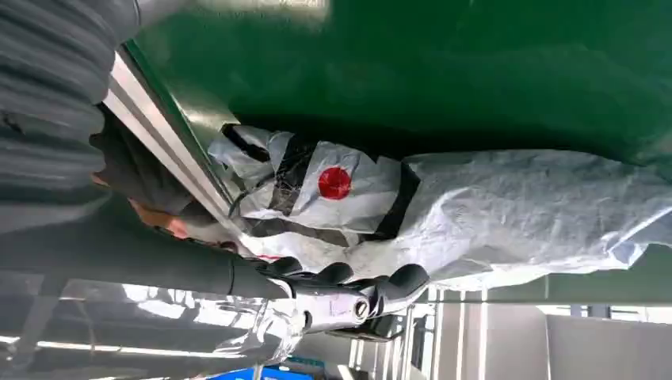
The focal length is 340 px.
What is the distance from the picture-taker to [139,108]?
23.5 centimetres
